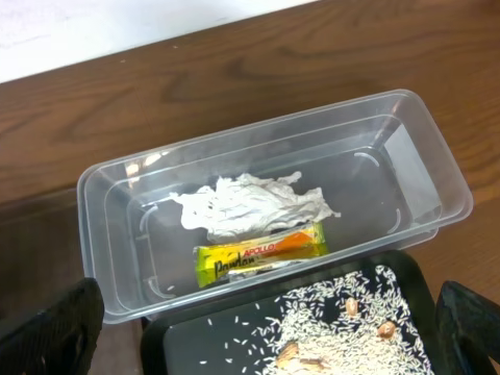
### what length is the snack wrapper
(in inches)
5.3 inches

